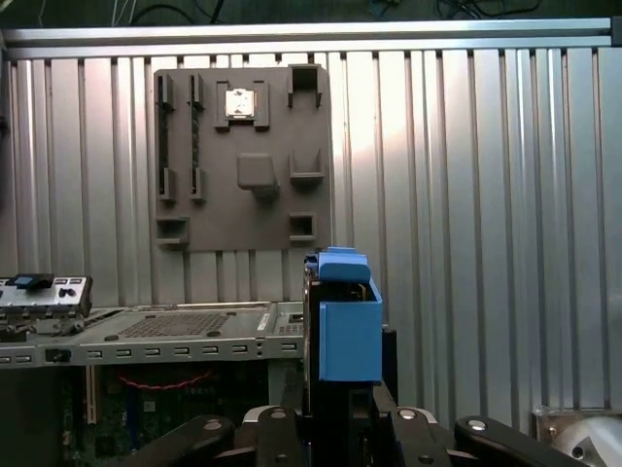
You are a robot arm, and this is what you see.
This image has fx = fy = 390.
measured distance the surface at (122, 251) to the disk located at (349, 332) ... 41.7 cm
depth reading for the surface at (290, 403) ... 12.3 cm
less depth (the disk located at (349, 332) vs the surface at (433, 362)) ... the disk located at (349, 332)
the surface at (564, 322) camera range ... 47.9 cm
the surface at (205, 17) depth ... 129.1 cm
